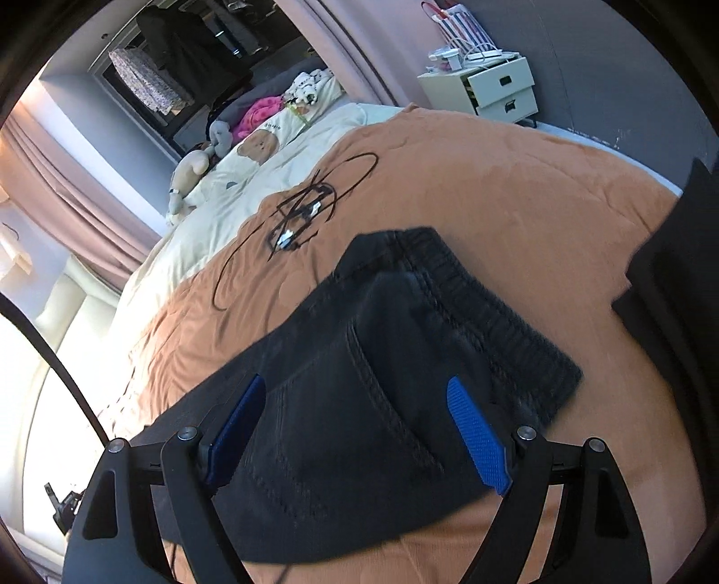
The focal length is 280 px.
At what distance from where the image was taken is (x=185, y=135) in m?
1.571

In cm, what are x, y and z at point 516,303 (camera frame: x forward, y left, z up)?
(22.6, -14.0, 0.4)

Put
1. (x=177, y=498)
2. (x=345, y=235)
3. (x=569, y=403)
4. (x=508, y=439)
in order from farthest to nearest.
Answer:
(x=345, y=235) > (x=569, y=403) > (x=508, y=439) > (x=177, y=498)

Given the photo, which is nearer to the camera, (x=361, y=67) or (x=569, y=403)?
(x=569, y=403)

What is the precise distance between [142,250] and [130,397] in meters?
0.765

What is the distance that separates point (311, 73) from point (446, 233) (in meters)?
1.394

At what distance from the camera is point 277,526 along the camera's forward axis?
0.678 feet

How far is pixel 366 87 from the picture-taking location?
1031 mm

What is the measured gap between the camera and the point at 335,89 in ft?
3.619

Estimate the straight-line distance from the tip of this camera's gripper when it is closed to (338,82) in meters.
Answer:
1.488

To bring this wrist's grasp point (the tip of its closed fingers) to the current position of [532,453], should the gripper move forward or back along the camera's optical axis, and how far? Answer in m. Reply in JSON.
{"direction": "back", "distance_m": 0.067}

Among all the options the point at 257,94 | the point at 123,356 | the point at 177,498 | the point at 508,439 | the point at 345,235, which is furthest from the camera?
the point at 257,94

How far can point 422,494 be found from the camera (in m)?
0.170

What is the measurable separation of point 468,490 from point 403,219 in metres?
0.331

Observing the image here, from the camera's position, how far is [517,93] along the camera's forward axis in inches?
33.82

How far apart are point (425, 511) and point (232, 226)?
984mm

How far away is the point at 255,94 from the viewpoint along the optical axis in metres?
1.168

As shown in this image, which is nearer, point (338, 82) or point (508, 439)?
point (508, 439)

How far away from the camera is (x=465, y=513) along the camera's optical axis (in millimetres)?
148

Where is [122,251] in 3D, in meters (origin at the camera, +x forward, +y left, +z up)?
(1.056, 1.163, 0.277)

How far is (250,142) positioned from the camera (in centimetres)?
109.5

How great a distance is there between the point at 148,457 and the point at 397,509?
6.96 inches

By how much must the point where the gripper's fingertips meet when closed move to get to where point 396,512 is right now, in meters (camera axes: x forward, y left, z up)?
(0.042, -0.028, -0.114)

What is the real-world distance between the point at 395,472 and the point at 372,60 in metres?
1.435

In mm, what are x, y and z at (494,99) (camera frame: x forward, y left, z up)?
(867, -574, 867)

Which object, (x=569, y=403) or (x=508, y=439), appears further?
(x=569, y=403)

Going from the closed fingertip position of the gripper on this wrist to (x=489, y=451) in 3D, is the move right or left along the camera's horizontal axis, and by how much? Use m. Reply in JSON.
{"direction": "right", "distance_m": 0.039}
